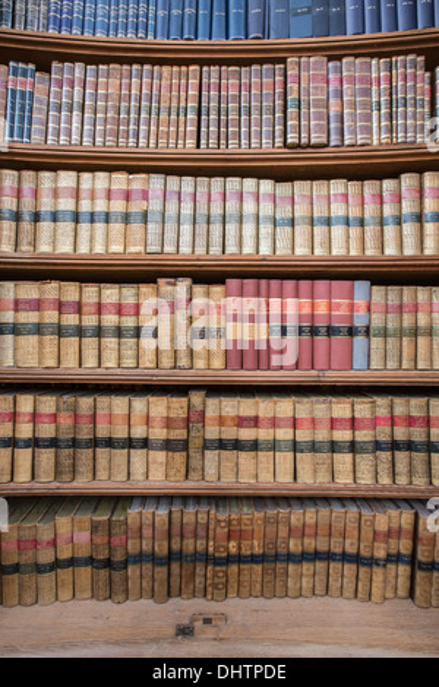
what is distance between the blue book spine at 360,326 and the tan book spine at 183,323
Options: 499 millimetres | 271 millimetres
499 millimetres
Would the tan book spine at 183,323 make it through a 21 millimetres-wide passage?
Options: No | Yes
No
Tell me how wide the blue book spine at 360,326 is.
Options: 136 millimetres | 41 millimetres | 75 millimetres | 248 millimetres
41 millimetres
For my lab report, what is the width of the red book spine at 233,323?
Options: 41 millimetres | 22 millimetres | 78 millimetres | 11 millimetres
41 millimetres
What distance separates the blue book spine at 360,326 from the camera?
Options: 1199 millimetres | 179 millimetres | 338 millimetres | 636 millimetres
1199 millimetres
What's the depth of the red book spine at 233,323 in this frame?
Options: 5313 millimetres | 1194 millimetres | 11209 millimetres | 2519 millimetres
1194 millimetres
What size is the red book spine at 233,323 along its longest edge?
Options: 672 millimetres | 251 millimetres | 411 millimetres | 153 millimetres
251 millimetres
